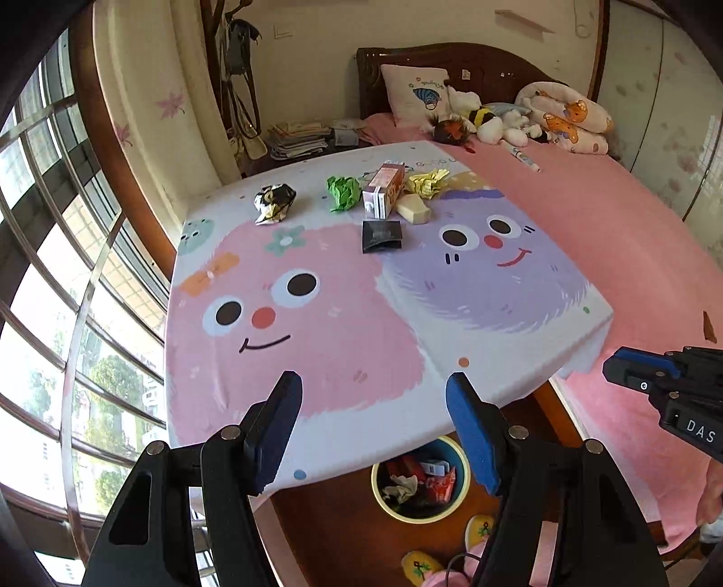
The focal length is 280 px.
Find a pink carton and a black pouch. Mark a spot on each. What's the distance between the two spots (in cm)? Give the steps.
Pink carton: pixel (384, 190), depth ≈ 42.4 cm
Black pouch: pixel (382, 235), depth ≈ 41.2 cm
Difference in the image plane ≈ 8.1 cm
Depth difference = 42.4 - 41.2 = 1.2 cm
Distance = sqrt(difference in the image plane^2 + depth difference^2) = sqrt(8.1^2 + 1.2^2) = 8.2 cm
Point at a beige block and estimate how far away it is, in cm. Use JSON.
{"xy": [413, 210], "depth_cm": 43.3}
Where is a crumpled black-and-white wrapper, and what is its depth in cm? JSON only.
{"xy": [273, 203], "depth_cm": 44.1}
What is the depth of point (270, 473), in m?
0.07
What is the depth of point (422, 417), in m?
0.27
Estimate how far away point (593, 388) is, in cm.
49.0
